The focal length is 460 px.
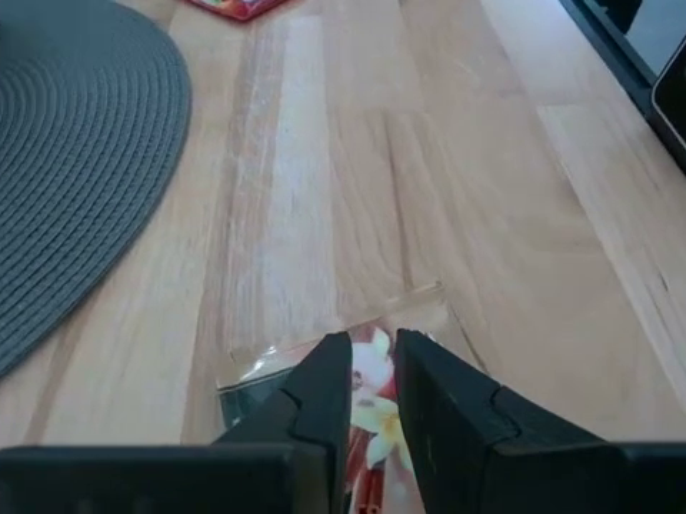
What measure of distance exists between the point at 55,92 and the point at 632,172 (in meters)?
0.28

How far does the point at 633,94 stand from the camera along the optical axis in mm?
211

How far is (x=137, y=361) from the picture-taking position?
14.3 cm

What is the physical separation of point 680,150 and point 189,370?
195 millimetres

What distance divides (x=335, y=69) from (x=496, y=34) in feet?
0.29

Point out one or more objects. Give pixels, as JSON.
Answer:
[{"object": "clear-wrapped flowered sachet", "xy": [363, 393]}]

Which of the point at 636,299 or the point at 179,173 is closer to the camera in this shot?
the point at 636,299

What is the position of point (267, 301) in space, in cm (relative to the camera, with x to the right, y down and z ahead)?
(-2.5, 1.5, 15.4)

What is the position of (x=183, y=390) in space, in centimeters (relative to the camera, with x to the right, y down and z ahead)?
(-4.8, 4.0, 13.7)

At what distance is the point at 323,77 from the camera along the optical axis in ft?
0.77

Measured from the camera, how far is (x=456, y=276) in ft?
0.52

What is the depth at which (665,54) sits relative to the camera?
0.751ft

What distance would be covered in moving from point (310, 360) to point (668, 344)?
0.12 metres

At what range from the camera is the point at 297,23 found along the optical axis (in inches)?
10.59

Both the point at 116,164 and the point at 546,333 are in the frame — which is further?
the point at 116,164

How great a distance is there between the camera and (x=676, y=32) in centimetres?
24.1

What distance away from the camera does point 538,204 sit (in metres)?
0.17

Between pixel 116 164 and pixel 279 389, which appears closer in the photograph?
pixel 279 389
